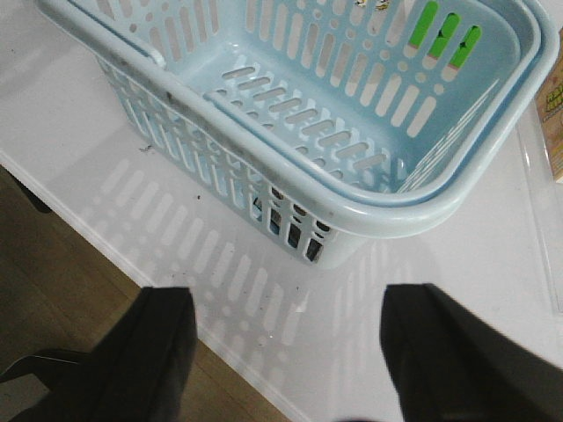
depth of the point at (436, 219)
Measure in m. I'd say 0.220 m.
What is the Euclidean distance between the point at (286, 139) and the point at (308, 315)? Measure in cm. approx 17.6 cm
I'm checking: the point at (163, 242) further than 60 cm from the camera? nope
